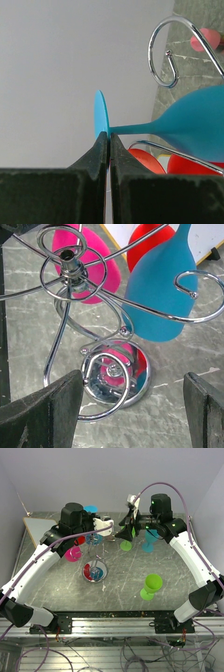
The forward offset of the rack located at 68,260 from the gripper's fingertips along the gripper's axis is 8.3 cm.
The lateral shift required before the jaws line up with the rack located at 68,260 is 5.3 cm to the left.
